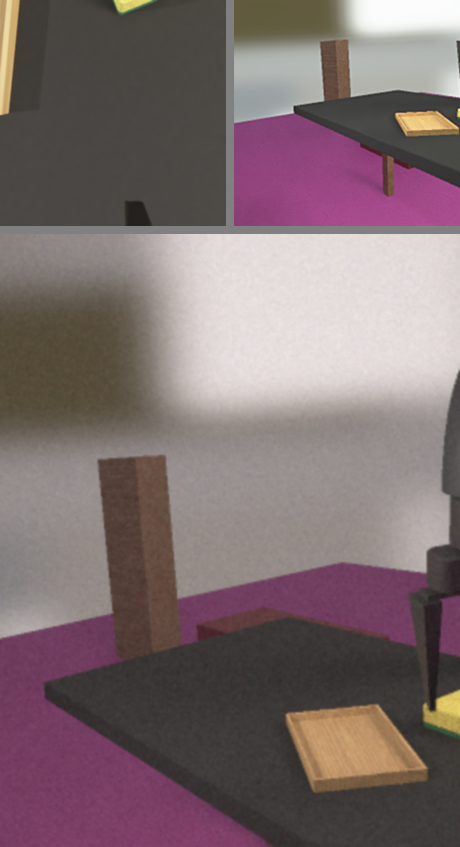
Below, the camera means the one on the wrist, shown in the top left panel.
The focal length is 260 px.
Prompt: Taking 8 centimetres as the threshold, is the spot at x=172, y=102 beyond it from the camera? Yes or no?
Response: Yes.

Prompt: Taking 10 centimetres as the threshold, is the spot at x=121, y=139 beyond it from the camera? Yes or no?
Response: Yes.

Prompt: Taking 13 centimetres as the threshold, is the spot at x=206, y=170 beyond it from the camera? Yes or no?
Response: Yes.

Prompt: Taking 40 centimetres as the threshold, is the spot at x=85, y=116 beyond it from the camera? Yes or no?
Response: No.

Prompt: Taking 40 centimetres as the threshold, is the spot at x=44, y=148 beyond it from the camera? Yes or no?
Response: No.

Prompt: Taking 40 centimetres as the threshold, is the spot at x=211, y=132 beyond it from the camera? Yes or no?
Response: No.

